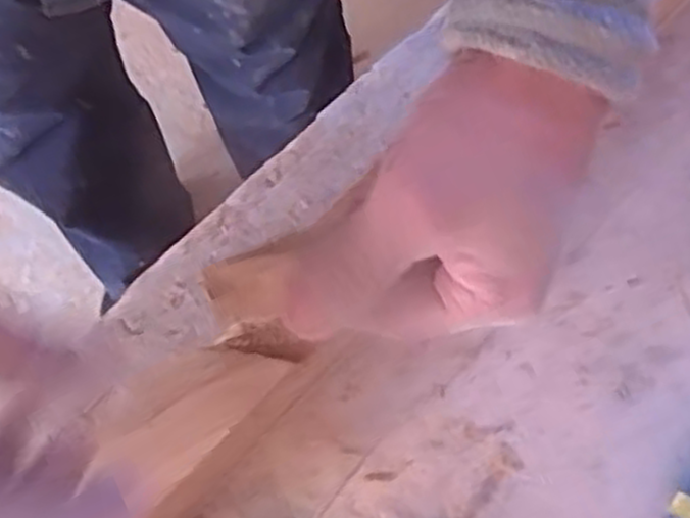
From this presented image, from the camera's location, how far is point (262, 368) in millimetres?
340

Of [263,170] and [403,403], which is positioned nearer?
[403,403]

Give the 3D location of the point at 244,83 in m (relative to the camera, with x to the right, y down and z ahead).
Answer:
(-0.094, -0.169, 0.786)

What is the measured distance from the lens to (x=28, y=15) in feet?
2.26

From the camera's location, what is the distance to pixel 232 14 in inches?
26.93

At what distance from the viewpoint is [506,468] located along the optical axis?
371mm

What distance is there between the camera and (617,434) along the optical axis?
0.37m

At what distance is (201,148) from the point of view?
4.057 feet

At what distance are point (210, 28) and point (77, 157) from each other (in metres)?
0.24

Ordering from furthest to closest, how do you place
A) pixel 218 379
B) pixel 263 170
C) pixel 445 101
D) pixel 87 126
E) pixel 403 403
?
1. pixel 87 126
2. pixel 263 170
3. pixel 403 403
4. pixel 218 379
5. pixel 445 101

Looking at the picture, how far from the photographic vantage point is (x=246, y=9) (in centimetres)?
68.0

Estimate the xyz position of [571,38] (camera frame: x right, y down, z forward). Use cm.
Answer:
(6.6, -6.4, 22.8)

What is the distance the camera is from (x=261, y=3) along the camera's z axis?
0.68 metres

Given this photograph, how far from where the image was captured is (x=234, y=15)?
0.69 meters

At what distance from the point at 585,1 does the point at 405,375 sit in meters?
0.21

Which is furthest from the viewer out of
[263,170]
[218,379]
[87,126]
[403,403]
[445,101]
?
[87,126]

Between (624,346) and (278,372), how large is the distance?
16.6 cm

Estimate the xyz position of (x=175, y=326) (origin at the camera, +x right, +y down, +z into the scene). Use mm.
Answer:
(-82, 33, 417)

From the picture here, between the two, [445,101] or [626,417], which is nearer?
[445,101]

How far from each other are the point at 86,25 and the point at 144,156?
0.610ft

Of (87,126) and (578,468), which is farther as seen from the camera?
(87,126)

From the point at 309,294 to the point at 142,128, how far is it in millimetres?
746

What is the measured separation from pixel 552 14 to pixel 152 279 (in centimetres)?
26.3
